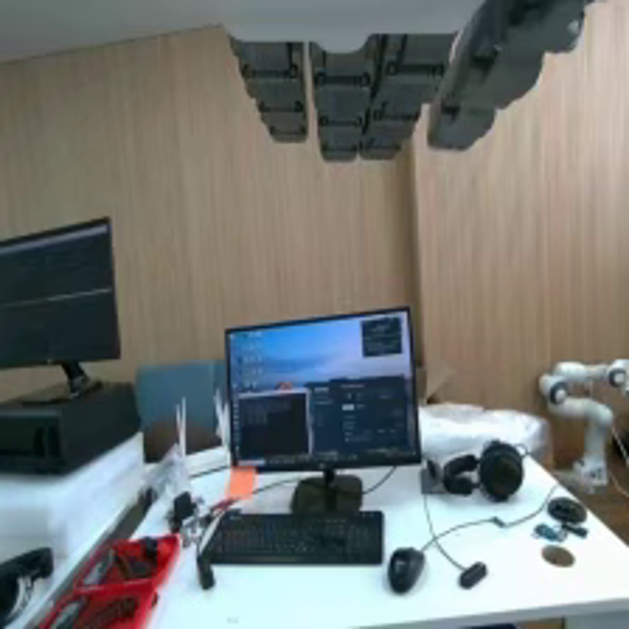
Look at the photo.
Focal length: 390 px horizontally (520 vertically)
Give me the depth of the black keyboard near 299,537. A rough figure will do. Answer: Approx. 94 cm.
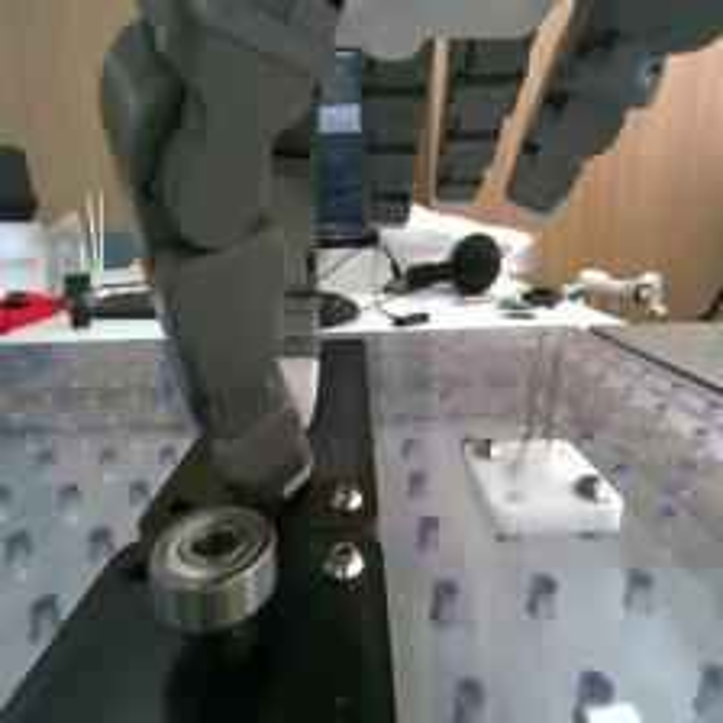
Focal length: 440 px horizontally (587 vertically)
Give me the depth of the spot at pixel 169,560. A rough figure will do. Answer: Approx. 8 cm.
